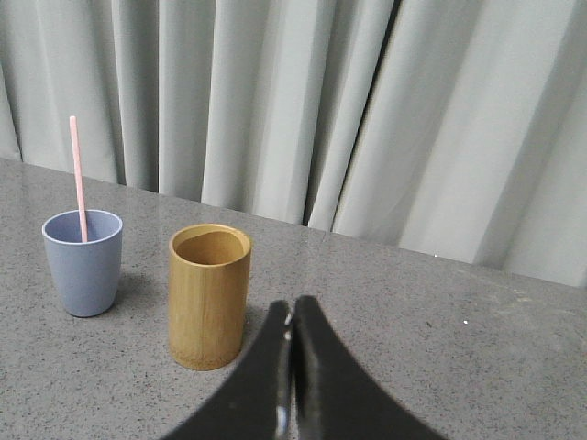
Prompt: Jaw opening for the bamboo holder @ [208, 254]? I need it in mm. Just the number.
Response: 74

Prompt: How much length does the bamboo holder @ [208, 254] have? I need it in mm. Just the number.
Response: 148

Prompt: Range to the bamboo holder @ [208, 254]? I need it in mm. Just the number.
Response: 484

